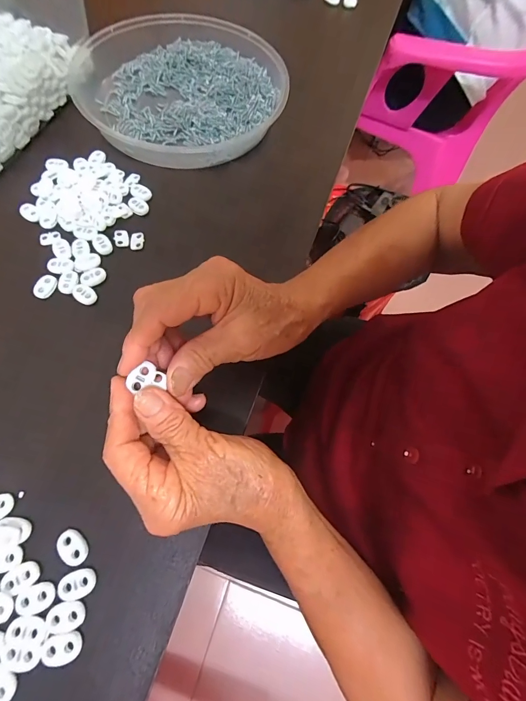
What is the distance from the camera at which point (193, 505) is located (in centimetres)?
18.2

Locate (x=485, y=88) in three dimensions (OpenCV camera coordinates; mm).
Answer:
(553, -659, 871)

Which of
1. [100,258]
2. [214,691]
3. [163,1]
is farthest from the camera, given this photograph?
[214,691]

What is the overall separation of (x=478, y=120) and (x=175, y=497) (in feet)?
3.954

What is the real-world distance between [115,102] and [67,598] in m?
0.478

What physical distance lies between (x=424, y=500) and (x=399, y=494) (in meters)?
0.021

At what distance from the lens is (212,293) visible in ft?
0.626

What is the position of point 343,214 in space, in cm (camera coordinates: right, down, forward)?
(17.0, -29.5, 74.1)

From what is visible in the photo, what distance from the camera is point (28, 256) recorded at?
0.999 ft

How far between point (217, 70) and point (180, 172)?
0.161 metres

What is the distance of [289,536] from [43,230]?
1.096 ft

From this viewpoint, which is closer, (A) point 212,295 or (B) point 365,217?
(A) point 212,295

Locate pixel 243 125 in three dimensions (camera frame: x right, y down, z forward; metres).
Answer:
(-0.023, -0.255, 0.380)

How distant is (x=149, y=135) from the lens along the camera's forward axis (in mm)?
369

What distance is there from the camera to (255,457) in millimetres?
202

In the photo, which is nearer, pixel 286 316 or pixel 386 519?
pixel 286 316

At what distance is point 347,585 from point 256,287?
19.7 centimetres

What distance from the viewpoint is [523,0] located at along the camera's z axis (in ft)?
2.370

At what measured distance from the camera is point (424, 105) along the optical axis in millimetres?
836

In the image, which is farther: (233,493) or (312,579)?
(312,579)

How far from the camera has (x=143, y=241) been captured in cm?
31.9

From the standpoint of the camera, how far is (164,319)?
0.190 metres

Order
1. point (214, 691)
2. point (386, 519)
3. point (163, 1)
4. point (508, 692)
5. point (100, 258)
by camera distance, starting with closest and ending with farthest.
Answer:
1. point (508, 692)
2. point (386, 519)
3. point (100, 258)
4. point (163, 1)
5. point (214, 691)
